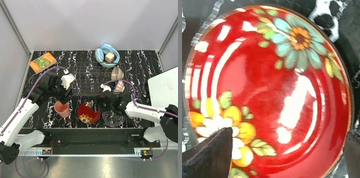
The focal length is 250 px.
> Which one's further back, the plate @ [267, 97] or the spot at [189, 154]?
The plate @ [267, 97].
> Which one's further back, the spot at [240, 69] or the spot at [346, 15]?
The spot at [240, 69].
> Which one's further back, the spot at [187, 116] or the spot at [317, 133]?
The spot at [187, 116].
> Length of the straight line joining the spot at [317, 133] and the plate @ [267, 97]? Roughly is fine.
~5 centimetres.
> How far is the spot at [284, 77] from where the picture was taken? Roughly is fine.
~21 centimetres.
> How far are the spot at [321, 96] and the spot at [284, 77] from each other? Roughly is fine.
~4 centimetres.
